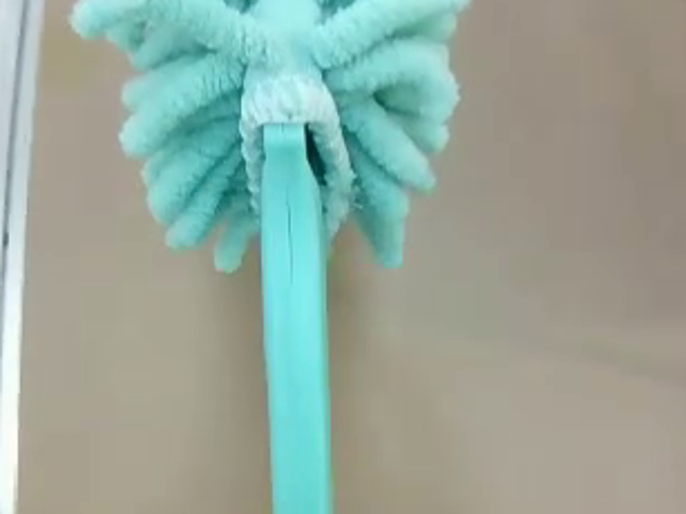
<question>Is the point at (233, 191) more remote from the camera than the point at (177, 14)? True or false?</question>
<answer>true</answer>
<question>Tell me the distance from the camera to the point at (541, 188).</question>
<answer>about 44.5 centimetres</answer>
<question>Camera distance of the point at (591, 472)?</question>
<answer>about 41.2 centimetres</answer>
